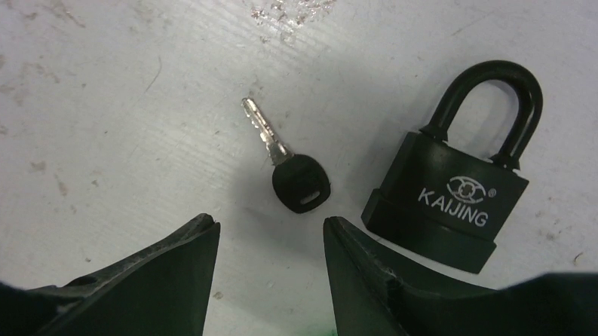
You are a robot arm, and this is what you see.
For the fingers to line up with the black-headed key @ (299,184), the hand should shift 1.5 cm right.
Looking down the gripper's axis, the fingertips are behind the black-headed key @ (299,184) by 2.0 cm.
Measured sideways from the fingers, the position of the black KAIJING padlock @ (444,204) is 7.4 cm right.
